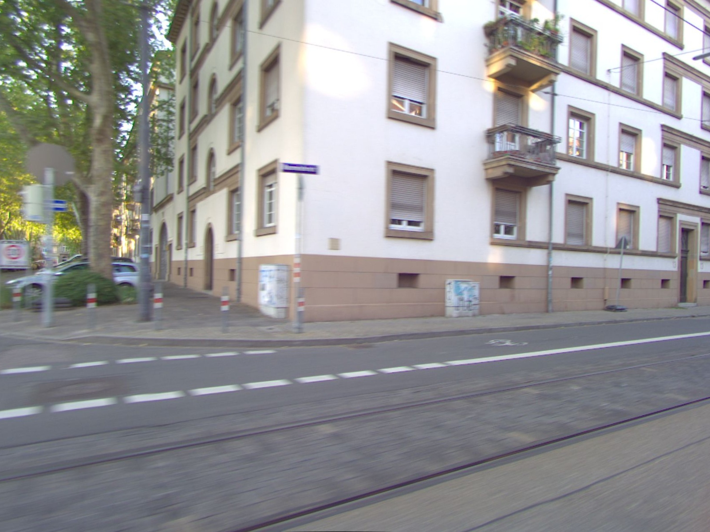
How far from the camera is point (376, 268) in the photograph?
12134 mm

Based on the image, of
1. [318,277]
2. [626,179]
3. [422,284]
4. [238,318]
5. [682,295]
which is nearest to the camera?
[238,318]

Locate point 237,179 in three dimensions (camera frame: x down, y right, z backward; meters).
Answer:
(-2.95, -4.20, -15.43)

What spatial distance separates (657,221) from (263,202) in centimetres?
1859

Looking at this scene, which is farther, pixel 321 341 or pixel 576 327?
pixel 576 327

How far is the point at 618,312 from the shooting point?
15459 mm

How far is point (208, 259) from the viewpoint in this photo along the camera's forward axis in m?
19.6

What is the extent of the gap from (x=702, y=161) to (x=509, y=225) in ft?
50.0

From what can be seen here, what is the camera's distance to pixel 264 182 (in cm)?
1362

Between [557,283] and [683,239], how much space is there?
35.4 ft

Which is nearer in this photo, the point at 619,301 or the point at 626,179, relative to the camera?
the point at 619,301

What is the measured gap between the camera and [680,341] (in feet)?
31.8

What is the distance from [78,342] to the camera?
774 centimetres

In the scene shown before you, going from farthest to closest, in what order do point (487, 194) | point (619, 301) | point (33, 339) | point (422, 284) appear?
1. point (619, 301)
2. point (487, 194)
3. point (422, 284)
4. point (33, 339)

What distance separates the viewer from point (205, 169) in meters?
19.5

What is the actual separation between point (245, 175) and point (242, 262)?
2.80 m

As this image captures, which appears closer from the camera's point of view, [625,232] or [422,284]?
[422,284]

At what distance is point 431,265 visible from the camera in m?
13.2

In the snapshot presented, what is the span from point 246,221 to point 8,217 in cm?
7423

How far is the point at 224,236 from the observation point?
53.5ft

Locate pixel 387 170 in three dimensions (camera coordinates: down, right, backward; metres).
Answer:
(-2.59, 0.89, -12.34)

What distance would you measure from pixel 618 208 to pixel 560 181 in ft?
14.6

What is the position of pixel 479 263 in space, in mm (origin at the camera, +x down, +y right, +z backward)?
(-71, 4044, -14323)
